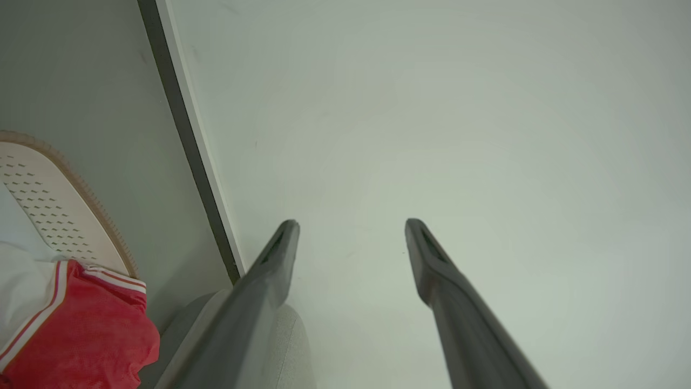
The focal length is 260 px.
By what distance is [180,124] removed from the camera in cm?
64.1

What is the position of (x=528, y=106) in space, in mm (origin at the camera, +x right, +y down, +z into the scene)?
(390, -213, 548)

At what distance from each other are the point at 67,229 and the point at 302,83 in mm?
472

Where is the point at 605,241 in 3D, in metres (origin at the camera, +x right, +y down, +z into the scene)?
(0.723, 0.098, 0.700)

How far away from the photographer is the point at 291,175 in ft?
2.276

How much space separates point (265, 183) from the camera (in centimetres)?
71.5

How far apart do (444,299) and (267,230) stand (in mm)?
782

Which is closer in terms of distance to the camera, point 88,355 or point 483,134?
point 88,355

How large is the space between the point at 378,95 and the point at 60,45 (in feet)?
1.808

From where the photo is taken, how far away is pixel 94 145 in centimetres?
45.0

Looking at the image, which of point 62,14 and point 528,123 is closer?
point 62,14

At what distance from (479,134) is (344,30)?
36.4 centimetres

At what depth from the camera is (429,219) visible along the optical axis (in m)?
0.727

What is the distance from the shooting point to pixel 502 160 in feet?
2.027

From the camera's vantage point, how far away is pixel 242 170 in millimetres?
700

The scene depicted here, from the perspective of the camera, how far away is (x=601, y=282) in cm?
78.2

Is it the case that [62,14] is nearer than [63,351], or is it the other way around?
[63,351]
